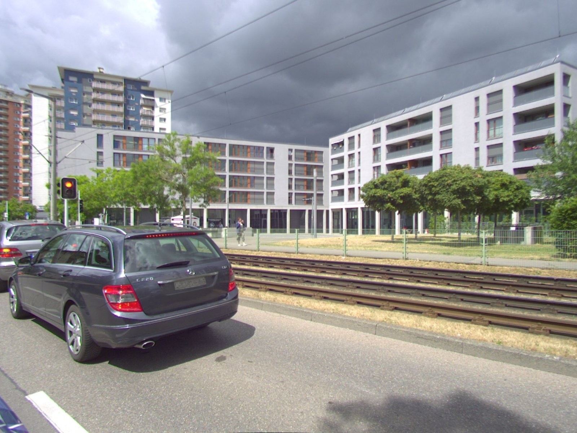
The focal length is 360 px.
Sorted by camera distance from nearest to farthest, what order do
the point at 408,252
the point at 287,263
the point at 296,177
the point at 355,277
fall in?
1. the point at 355,277
2. the point at 287,263
3. the point at 408,252
4. the point at 296,177

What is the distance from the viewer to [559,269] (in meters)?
10.4

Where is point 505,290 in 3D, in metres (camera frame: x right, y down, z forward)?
(4.84, 1.61, 8.31)

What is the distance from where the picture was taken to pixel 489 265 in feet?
37.4

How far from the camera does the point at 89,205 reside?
3867 cm

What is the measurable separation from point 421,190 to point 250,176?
4924cm

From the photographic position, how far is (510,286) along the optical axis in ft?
26.9

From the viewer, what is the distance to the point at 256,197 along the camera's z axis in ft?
221

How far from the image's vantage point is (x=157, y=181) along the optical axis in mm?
29072

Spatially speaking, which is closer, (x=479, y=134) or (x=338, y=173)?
(x=479, y=134)

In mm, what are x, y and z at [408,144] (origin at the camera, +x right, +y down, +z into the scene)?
(17222, -10067, 52830)

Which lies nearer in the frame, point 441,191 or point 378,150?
point 441,191

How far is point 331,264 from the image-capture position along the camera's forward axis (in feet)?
42.6

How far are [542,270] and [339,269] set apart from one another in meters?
5.50

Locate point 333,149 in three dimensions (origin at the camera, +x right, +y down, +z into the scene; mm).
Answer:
(8026, -11516, 64536)

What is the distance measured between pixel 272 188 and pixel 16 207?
46921 mm

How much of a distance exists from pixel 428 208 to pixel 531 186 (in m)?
5.59

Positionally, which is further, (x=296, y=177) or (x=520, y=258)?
(x=296, y=177)

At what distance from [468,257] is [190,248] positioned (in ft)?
38.4

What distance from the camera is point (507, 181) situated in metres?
20.6

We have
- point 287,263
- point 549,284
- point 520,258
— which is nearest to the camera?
point 549,284

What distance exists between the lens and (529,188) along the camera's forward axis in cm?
2376

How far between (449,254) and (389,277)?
5756mm
